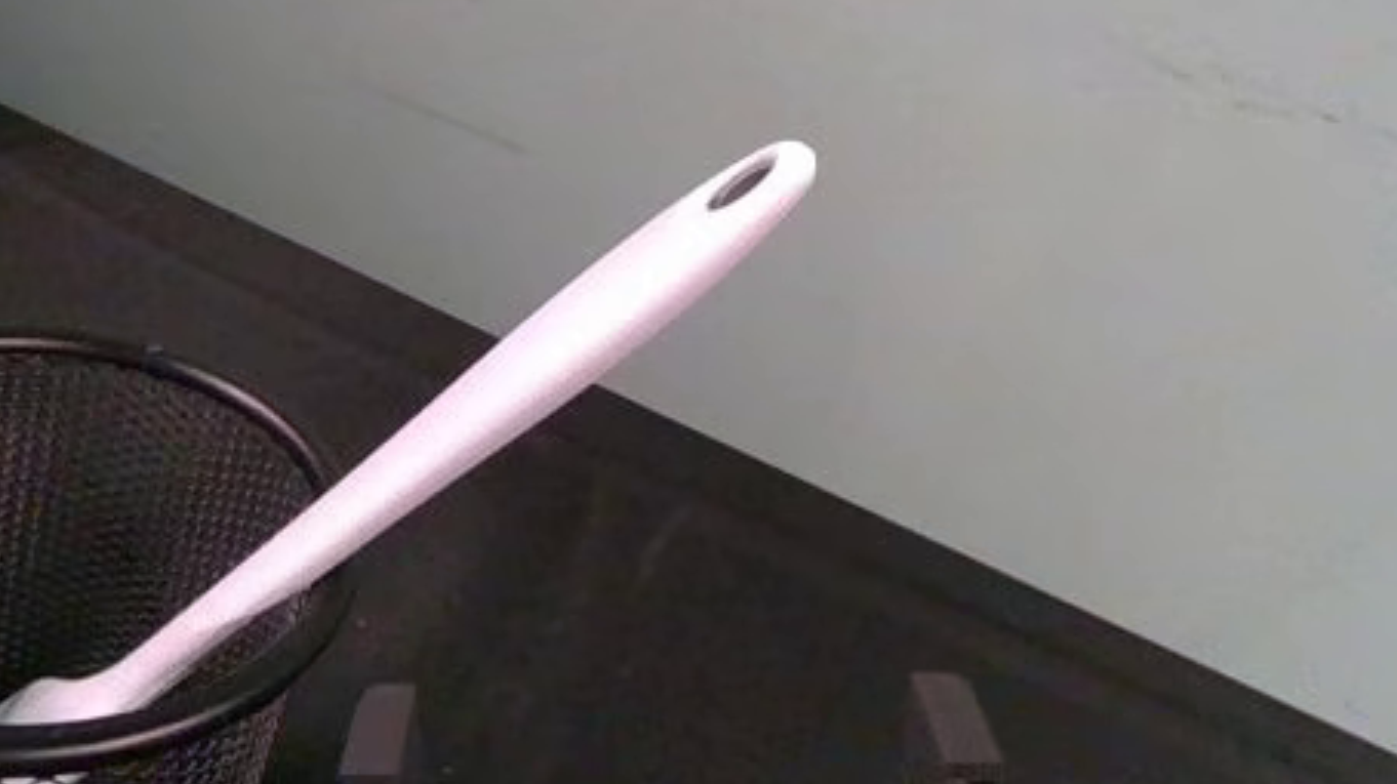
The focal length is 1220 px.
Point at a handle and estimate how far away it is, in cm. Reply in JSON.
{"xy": [632, 293], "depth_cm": 16.1}
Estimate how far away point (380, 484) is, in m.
0.169
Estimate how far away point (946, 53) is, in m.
0.661
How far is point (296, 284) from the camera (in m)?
0.431
